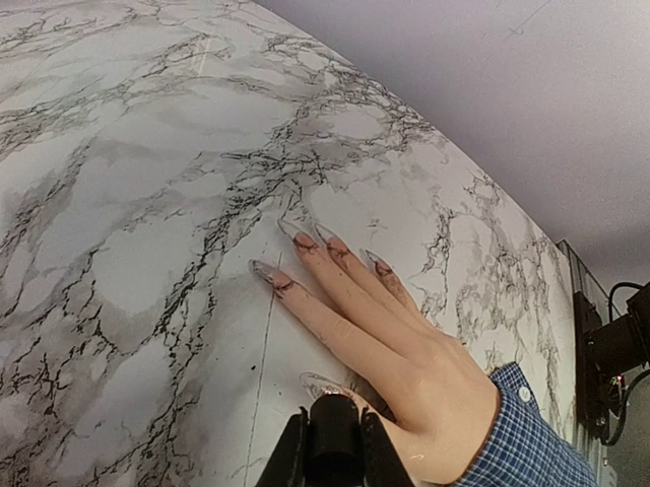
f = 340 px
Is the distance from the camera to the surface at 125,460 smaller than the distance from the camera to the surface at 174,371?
Yep
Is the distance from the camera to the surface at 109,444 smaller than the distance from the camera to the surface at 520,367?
Yep
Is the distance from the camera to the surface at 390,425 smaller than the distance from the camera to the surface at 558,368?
Yep
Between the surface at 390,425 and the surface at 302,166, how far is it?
7.1 inches
